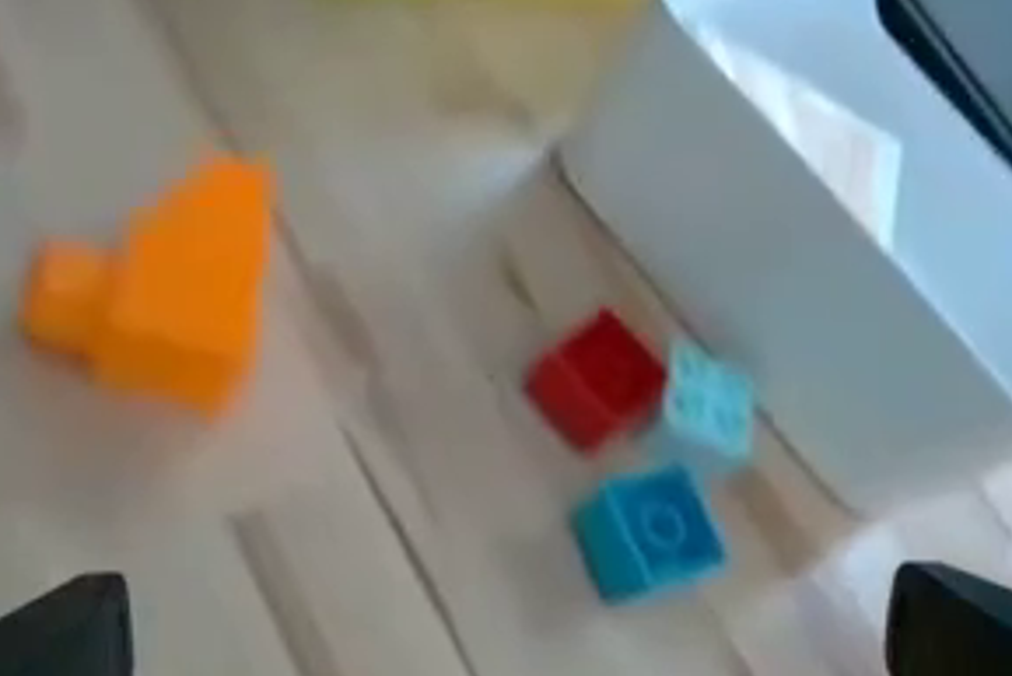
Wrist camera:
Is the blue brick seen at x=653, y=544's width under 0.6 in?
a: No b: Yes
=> a
